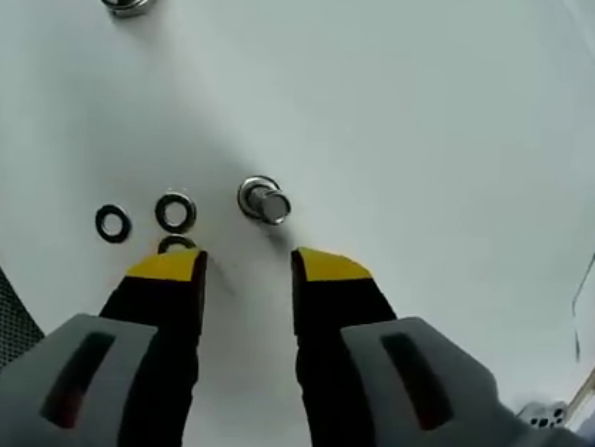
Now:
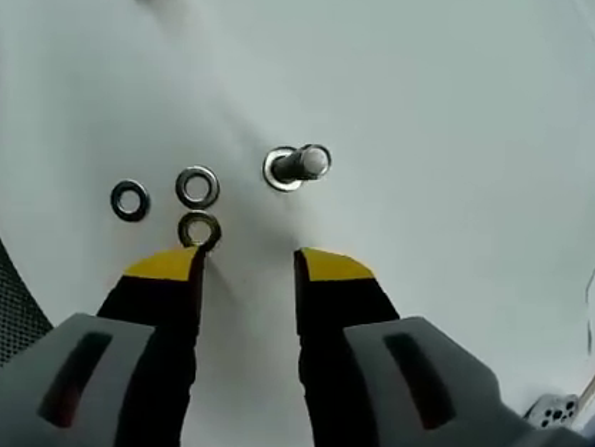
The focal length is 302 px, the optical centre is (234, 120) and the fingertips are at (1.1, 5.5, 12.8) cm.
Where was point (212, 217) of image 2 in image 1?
[190, 240]
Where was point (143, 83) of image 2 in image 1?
[124, 108]
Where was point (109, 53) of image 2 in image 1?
[91, 78]
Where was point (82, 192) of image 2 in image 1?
[67, 213]
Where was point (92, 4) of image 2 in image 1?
[74, 28]
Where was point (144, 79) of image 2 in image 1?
[126, 103]
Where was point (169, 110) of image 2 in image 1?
[149, 135]
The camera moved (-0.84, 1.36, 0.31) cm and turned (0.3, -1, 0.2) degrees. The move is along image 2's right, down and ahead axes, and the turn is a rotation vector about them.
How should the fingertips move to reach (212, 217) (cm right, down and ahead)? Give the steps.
Match in image 1: (190, 240)
Lens distortion: too large to triangulate
Estimated depth ≈ 13.0 cm
Right of the camera = (x - centre x) × depth / focal length = (212 - 234) × 13.0 / 302 = -0.9 cm
Down from the camera = (y - centre y) × depth / focal length = (217 - 120) × 13.0 / 302 = 4.2 cm
From the fingertips = (right, down, depth) - fingertips = (-0.9, 4.2, 13.0) - (1.1, 5.5, 12.8) = (-2.0, -1.3, 0.2) cm
Between the fingers? maybe
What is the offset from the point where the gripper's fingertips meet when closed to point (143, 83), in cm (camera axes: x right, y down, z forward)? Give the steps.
Match in image 1: (124, 108)
Lens distortion: small
Corrected for the turn = (124, 108) rotated by (-0.3, 1, -0.2) degrees = (130, 110)
Disparity in y = 110 - 83 = 27 px
Pixels from centre = 110 - 120 = -10 px
Depth = (focal length × move down - pixels from centre × move ahead) / disparity = (302 × 1.36 - (-10) × 0.31) / 27 = (410.72 - (-3.1)) / 27 = 413.82 / 27 = 15.3 cm
Right of the camera ≈ -4.8 cm
Down from the camera ≈ -1.9 cm
From the fingertips = (right, down, depth) - fingertips = (-4.8, -1.9, 15.3) - (1.1, 5.5, 12.8) = (-5.9, -7.4, 2.5) cm
Between the fingers? no
